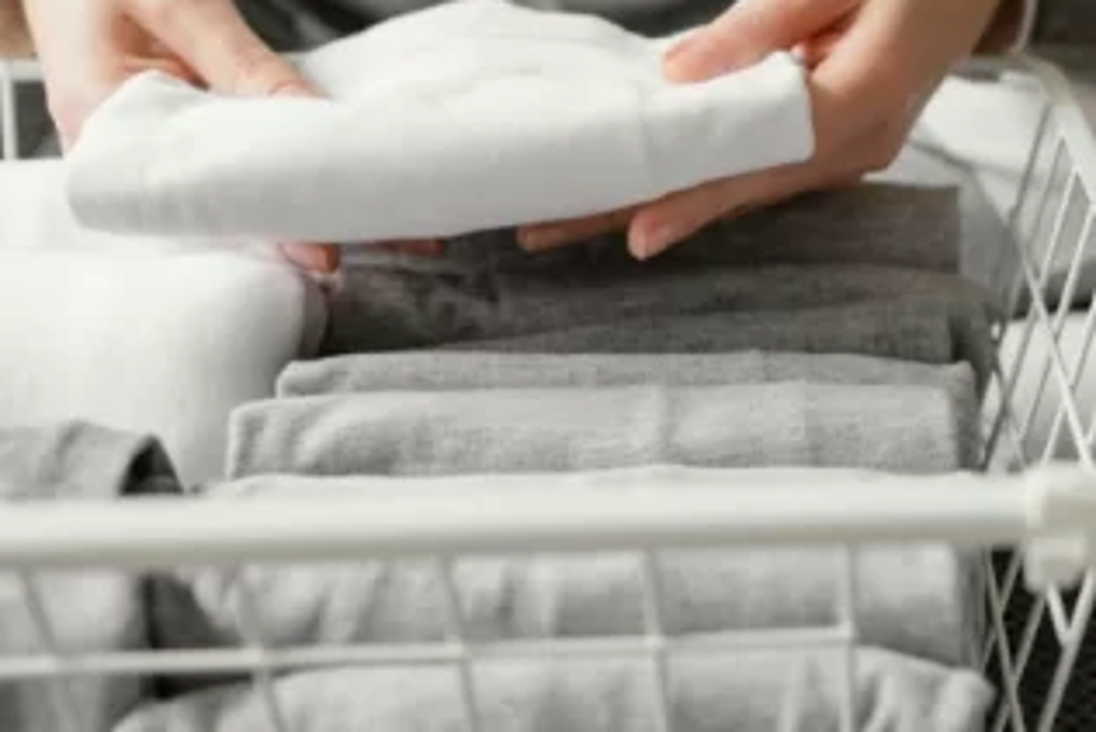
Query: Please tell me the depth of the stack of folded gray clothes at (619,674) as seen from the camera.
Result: Approximately 78.1 centimetres.
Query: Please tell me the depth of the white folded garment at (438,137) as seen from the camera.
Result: Approximately 84.7 centimetres.
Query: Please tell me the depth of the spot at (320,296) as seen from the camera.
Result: Approximately 92.0 centimetres.
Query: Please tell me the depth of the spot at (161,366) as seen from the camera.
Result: Approximately 86.2 centimetres.
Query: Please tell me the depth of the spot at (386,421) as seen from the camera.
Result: Approximately 84.2 centimetres.
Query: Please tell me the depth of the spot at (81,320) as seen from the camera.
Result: Approximately 86.4 centimetres.
